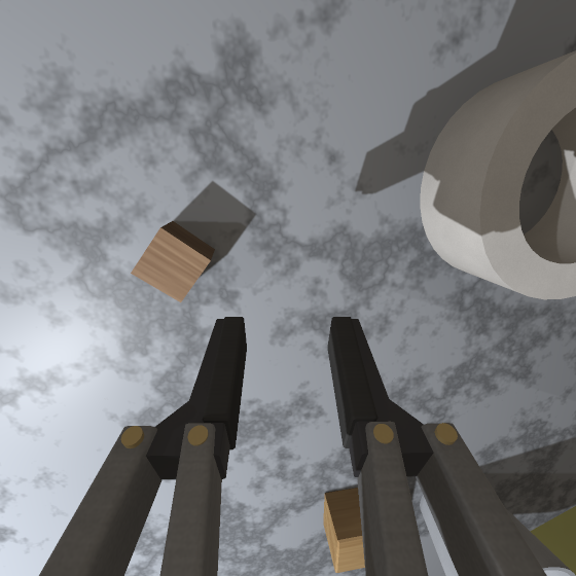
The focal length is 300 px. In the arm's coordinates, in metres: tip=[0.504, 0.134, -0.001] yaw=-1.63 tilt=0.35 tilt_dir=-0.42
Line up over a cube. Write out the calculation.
Cube: at (174, 260)
Going straight down, the gripper lands at: (268, 273)
Error right in the image ≈ -0.047 m
Error up in the image ≈ 0.015 m
Image right, in the arm's axes = (cos(yaw), sin(yaw)) = (cos(-1.63), sin(-1.63)) = (-0.059, -0.998)
Image up, in the arm's axes = (-sin(yaw), cos(yaw)) = (0.998, -0.059)
Move = error right × image right + error up × image up = -0.047 × (-0.059, -0.998) + 0.015 × (0.998, -0.059) = (0.018, 0.046) m
Target = tip + move = (0.504, 0.134) + (0.018, 0.046) = (0.522, 0.180) m
Distance to move = √(0.018² + 0.046²) = 0.049 m
Lined up before moving (within 0.02 m)? 0.049 ≥ 0.02, so no
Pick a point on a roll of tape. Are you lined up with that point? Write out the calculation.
Roll of tape: at (492, 180)
Going straight down, the gripper lands at: (268, 273)
Error right in the image ≈ 0.095 m
Error up in the image ≈ 0.054 m
Image right, in the arm's axes = (cos(yaw), sin(yaw)) = (cos(-1.63), sin(-1.63)) = (-0.059, -0.998)
Image up, in the arm's axes = (-sin(yaw), cos(yaw)) = (0.998, -0.059)
Move = error right × image right + error up × image up = 0.095 × (-0.059, -0.998) + 0.054 × (0.998, -0.059) = (0.048, -0.098) m
Target = tip + move = (0.504, 0.134) + (0.048, -0.098) = (0.552, 0.036) m
Distance to move = √(0.048² + (-0.098)²) = 0.109 m
Lined up (within 0.02 m)? 0.109 ≥ 0.02, so no
